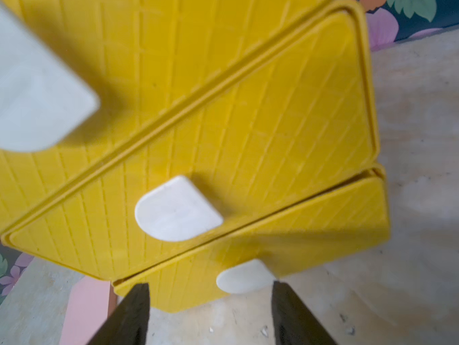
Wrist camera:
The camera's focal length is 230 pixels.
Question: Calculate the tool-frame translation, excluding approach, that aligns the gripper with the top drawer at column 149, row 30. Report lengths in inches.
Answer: 0.6 in to the left / 3.6 in up

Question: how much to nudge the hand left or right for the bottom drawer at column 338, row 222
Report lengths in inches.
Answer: 2.9 in to the right

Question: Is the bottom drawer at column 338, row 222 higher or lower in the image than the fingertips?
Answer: higher

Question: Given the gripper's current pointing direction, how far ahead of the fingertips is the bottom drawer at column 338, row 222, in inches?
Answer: 1.5 in

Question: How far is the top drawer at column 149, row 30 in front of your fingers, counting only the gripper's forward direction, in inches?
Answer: 0.4 in

